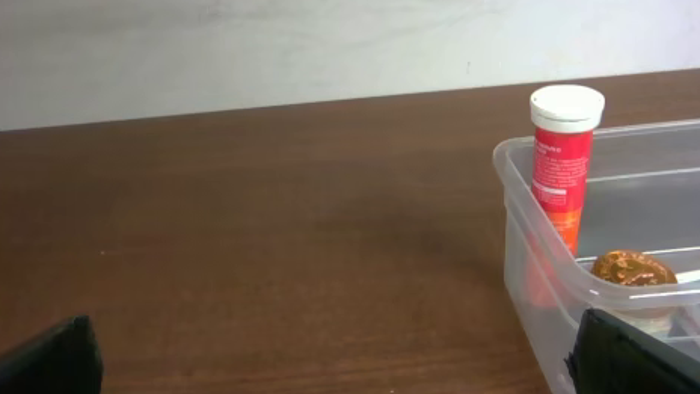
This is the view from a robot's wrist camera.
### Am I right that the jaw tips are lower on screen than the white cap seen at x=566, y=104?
Yes.

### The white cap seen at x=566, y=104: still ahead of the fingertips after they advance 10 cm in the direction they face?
Yes

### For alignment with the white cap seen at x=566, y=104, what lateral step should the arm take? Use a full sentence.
The lateral move that lines the hand up with the white cap seen at x=566, y=104 is 11.3 cm to the right.

